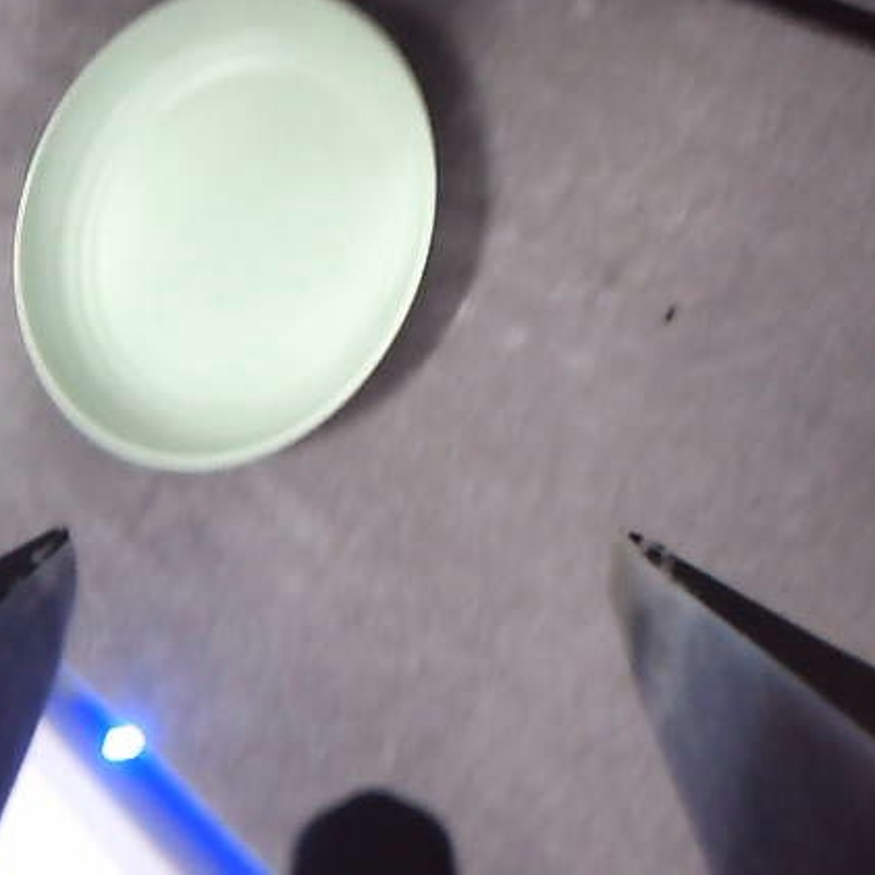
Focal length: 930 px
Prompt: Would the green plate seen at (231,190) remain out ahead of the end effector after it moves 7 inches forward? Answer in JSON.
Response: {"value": true}

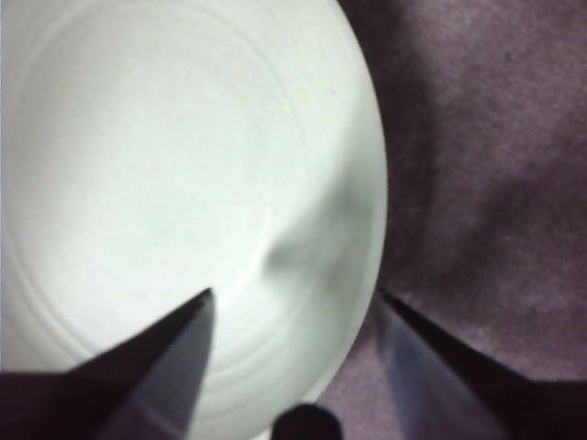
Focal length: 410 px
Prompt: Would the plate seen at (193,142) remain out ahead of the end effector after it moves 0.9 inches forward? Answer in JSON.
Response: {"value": true}

